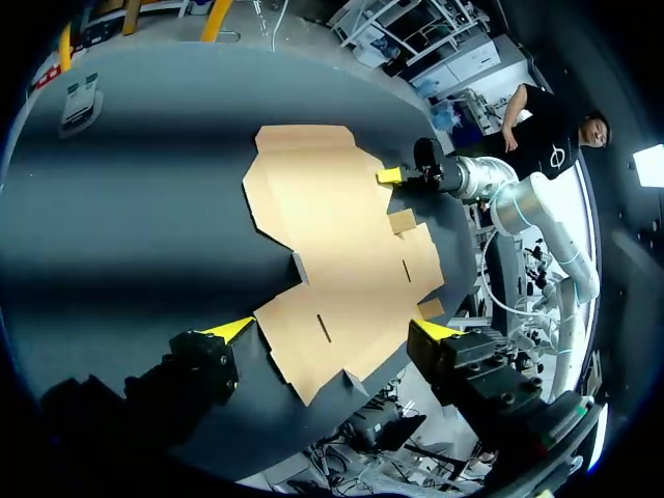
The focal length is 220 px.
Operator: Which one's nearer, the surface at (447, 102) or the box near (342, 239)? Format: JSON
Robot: {"estimate": "box near (342, 239)"}
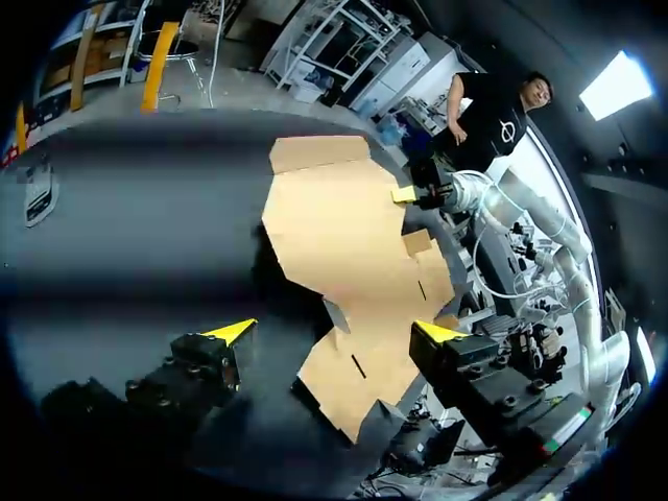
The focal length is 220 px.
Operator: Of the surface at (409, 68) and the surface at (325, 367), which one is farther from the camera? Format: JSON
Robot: {"estimate": "surface at (409, 68)"}
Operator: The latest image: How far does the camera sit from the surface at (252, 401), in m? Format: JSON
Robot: {"estimate_m": 0.168}
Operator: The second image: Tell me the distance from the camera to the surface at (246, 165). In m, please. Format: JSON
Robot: {"estimate_m": 0.327}
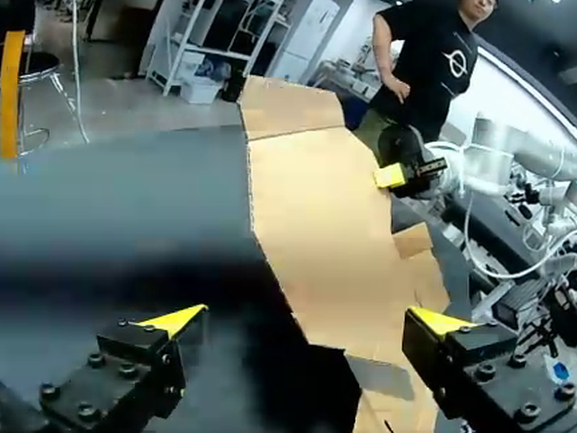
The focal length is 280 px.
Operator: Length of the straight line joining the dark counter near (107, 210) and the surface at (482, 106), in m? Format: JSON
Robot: {"estimate_m": 5.172}
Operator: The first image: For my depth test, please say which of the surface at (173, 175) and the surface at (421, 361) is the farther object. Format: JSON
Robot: {"estimate": "surface at (173, 175)"}
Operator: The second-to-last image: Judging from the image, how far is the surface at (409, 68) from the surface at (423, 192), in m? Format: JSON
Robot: {"estimate_m": 4.388}
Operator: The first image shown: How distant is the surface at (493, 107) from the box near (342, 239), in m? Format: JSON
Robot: {"estimate_m": 5.261}
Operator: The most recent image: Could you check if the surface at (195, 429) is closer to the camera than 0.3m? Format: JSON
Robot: {"estimate": true}
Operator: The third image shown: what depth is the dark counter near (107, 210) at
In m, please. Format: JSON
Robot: {"estimate_m": 0.293}
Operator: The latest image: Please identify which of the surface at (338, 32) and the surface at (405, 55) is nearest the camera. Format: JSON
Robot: {"estimate": "surface at (405, 55)"}
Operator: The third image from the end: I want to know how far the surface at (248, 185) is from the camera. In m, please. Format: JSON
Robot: {"estimate_m": 0.240}
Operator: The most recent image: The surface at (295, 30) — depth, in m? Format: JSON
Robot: {"estimate_m": 3.371}
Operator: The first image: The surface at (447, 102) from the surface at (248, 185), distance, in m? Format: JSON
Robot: {"estimate_m": 4.216}
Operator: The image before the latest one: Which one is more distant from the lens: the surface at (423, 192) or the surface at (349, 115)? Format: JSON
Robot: {"estimate": "surface at (349, 115)"}
